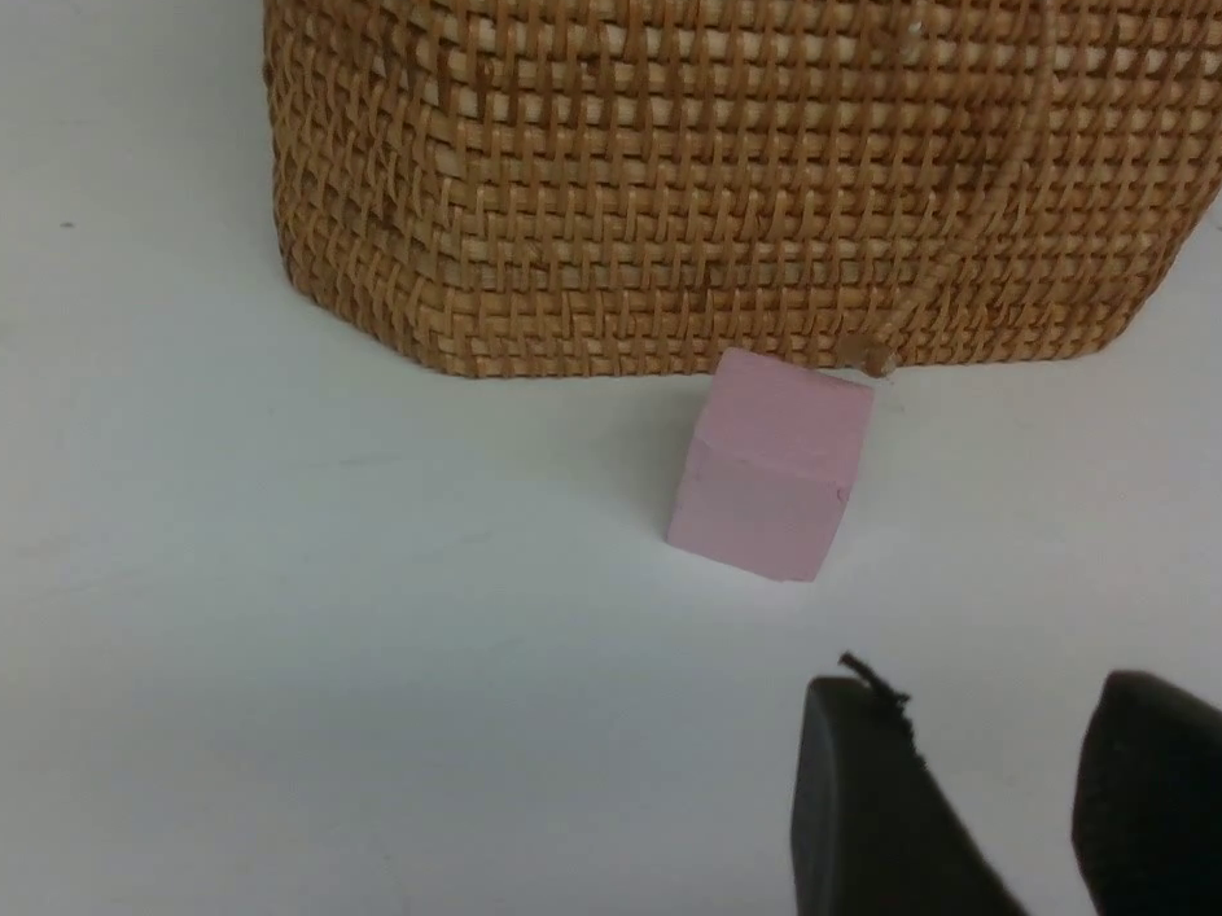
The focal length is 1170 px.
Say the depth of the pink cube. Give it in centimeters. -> 24.4
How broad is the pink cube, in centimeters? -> 3.4
